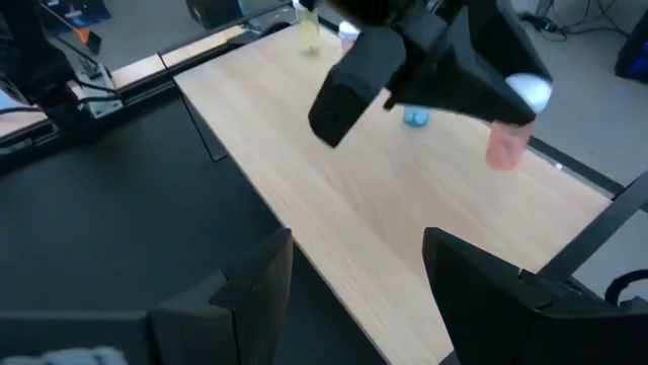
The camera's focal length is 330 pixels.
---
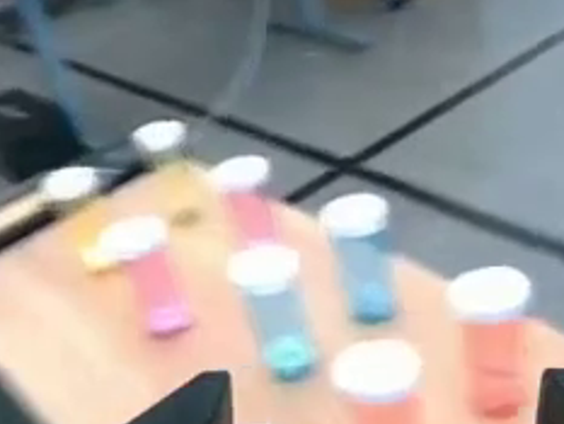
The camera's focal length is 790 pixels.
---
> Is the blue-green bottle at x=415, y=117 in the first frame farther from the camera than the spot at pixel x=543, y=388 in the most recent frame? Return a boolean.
true
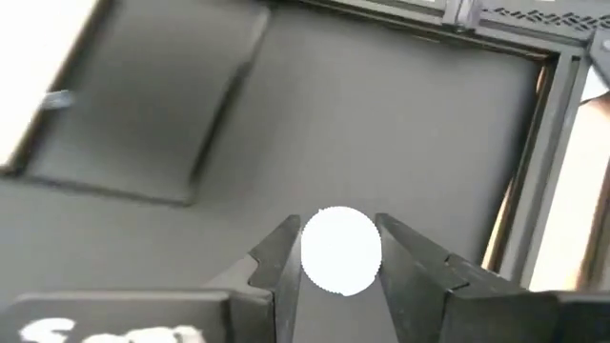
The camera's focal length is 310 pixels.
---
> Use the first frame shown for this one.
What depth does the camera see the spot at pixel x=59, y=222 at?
~44.7 centimeters
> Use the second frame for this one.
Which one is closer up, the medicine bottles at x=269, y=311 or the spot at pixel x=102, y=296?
the medicine bottles at x=269, y=311
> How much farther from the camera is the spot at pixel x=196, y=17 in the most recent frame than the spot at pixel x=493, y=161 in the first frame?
4.6 centimeters
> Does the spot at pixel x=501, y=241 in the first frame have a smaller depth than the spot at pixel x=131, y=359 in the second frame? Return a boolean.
true
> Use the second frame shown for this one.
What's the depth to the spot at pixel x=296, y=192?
~257.2 centimeters
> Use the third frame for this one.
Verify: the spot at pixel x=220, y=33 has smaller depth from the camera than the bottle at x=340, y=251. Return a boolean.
false
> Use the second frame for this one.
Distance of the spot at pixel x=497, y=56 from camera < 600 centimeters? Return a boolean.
true
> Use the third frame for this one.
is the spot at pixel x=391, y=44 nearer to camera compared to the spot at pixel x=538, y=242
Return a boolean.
false
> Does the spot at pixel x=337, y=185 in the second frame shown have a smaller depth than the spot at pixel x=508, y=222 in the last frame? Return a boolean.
false
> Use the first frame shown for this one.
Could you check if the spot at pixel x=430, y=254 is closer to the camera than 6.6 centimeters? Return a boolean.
false
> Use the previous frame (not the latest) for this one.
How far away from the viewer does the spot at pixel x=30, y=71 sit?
~383.7 centimeters
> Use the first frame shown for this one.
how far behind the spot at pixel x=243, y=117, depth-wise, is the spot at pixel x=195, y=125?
~21.9 centimeters
